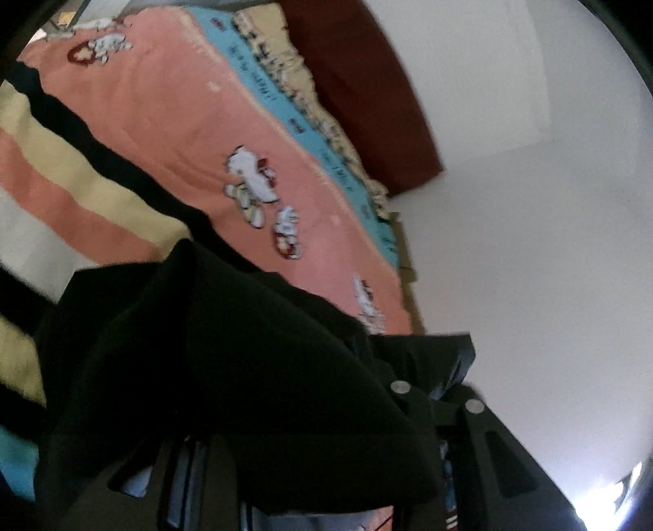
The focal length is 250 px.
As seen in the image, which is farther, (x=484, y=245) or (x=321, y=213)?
(x=484, y=245)

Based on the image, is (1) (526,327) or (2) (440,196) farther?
(2) (440,196)

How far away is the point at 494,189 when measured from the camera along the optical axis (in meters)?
1.24

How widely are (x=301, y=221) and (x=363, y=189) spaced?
74.5cm

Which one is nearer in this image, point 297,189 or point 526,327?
point 297,189

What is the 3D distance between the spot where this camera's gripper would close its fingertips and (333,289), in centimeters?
49.8

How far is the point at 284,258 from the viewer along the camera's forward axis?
0.47 metres

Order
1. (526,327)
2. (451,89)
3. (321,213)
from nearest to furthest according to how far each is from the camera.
(321,213)
(526,327)
(451,89)

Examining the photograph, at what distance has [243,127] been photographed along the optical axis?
455 millimetres

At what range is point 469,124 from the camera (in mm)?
1238

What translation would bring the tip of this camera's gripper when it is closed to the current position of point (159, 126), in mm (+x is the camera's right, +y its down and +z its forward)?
(-218, -232, 110)

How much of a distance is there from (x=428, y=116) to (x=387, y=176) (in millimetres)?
501

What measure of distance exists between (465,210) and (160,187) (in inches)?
60.20

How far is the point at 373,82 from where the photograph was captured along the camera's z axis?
1009 millimetres

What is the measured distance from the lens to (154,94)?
0.23 m

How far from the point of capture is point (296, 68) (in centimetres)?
85.6

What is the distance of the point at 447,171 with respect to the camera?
153.4cm

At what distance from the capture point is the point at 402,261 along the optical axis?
4.474ft

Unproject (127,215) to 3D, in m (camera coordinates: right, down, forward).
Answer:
(-0.185, -0.056, 0.179)

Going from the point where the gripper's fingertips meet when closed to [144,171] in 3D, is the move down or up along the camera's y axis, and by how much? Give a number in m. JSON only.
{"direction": "up", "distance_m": 0.148}

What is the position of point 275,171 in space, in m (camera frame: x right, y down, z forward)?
(-0.107, -0.230, 0.526)

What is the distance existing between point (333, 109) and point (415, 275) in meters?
1.00

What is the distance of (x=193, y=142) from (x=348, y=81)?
43.42 inches

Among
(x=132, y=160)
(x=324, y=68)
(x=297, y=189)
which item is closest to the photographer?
(x=132, y=160)

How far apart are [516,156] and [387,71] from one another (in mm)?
1099

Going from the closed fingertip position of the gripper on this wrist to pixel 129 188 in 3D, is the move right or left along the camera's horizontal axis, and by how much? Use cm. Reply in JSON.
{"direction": "left", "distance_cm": 19.5}

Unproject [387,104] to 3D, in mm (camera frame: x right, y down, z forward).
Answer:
(353, -928, 1112)
